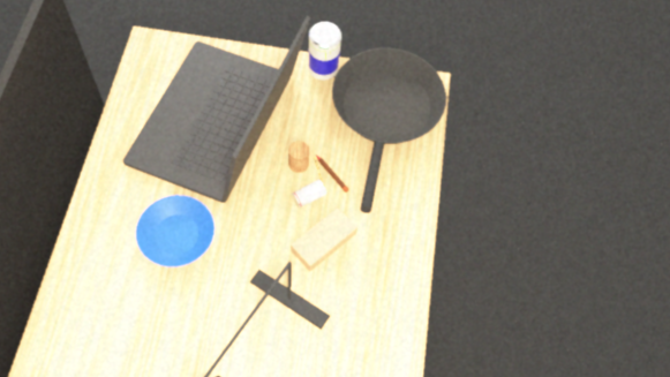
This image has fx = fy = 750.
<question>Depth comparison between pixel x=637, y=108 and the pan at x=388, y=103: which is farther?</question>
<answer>Pixel x=637, y=108.</answer>
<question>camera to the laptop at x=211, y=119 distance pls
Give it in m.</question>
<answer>1.54m.</answer>
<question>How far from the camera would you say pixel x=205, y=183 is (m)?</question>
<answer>1.47m.</answer>
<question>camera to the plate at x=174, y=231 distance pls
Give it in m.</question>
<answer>1.43m.</answer>
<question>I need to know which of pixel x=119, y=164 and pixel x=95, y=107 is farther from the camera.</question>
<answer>Pixel x=95, y=107.</answer>
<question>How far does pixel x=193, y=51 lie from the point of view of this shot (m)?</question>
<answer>1.62m.</answer>
